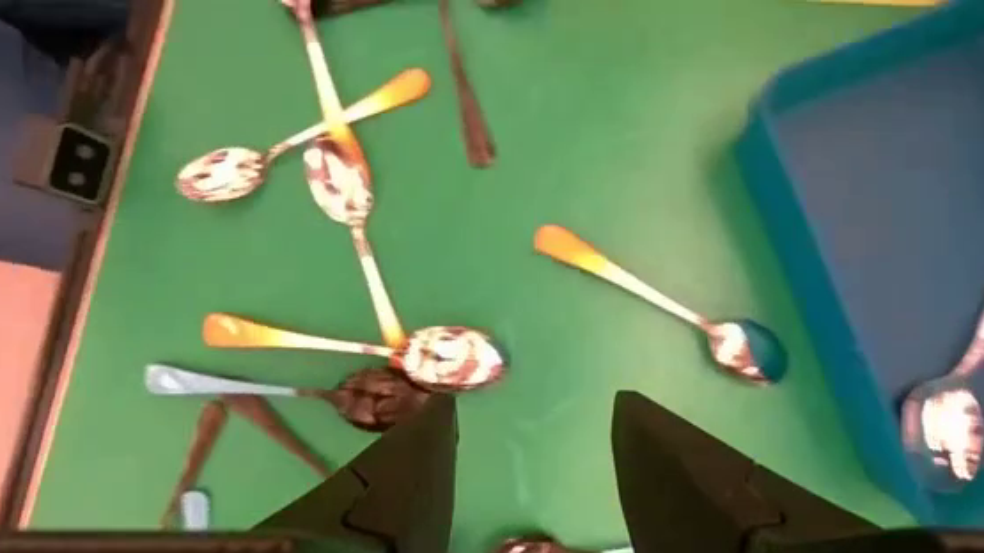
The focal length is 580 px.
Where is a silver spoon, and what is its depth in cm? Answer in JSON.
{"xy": [747, 351], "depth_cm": 34.3}
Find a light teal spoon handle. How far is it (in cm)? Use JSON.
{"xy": [169, 380], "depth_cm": 38.5}
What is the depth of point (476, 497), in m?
0.368
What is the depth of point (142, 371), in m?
0.392
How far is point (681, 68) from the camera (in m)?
0.354
